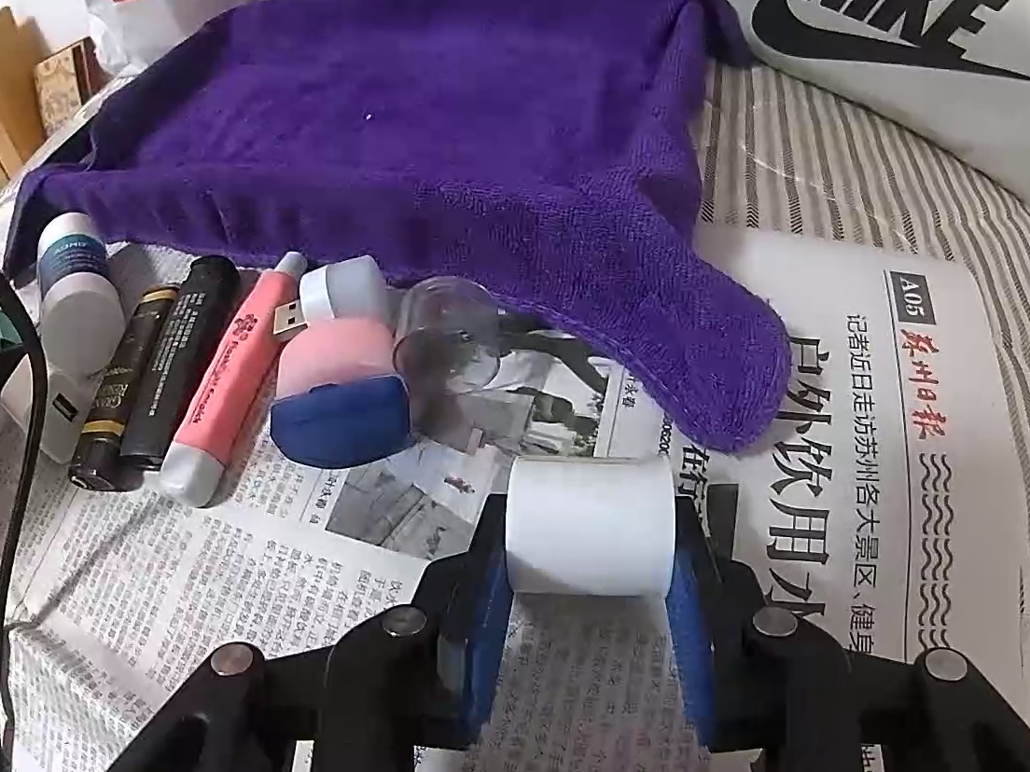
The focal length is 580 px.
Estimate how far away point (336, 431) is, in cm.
12.7
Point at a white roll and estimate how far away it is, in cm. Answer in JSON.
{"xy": [585, 525], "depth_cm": 10.1}
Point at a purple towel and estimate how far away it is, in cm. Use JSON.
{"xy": [492, 130], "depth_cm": 21.6}
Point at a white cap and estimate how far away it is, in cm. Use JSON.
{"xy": [191, 475], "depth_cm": 12.2}
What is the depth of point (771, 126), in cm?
23.1
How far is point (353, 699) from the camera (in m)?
0.060
